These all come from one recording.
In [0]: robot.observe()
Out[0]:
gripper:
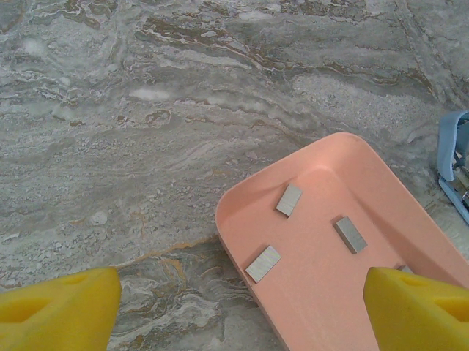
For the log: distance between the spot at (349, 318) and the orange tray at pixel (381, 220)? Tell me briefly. Estimated: 0.081 m.
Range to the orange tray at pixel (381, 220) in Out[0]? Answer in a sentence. It's 0.230 m away.
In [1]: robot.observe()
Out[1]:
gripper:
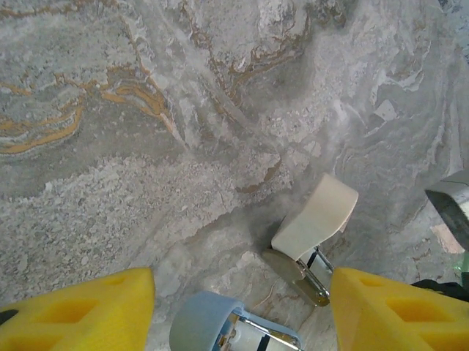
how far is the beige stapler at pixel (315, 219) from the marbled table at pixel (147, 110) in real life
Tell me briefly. Just about 0.093 m.
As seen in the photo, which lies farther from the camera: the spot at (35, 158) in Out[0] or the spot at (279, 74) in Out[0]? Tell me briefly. The spot at (279, 74) in Out[0].
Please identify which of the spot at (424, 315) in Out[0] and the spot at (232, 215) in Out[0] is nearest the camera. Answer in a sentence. That would be the spot at (424, 315) in Out[0].
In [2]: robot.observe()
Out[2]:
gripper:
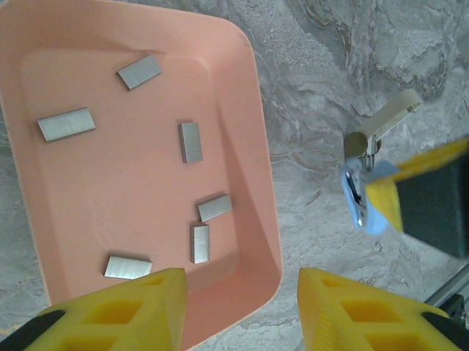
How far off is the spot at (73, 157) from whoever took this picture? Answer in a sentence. It's about 0.163 m away.
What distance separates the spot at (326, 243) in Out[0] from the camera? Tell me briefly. Maybe 0.221 m.
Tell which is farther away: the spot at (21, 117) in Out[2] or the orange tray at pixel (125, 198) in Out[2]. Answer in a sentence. The orange tray at pixel (125, 198) in Out[2] is more distant.
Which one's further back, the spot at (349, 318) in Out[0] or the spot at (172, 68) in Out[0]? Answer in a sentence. The spot at (172, 68) in Out[0], it's more distant.
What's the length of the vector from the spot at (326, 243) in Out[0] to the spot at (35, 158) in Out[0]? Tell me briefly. About 0.227 m.
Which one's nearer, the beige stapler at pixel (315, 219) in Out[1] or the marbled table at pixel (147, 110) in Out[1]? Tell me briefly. Closer: the beige stapler
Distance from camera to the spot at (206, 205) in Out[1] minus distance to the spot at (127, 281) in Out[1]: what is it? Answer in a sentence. Depth difference is 0.073 m.
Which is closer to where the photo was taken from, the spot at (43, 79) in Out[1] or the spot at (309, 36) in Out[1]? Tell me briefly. The spot at (43, 79) in Out[1], it seems.
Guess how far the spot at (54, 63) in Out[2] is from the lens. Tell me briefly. Maybe 0.157 m.
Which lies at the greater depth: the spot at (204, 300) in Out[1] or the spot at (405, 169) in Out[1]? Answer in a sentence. It's the spot at (405, 169) in Out[1].
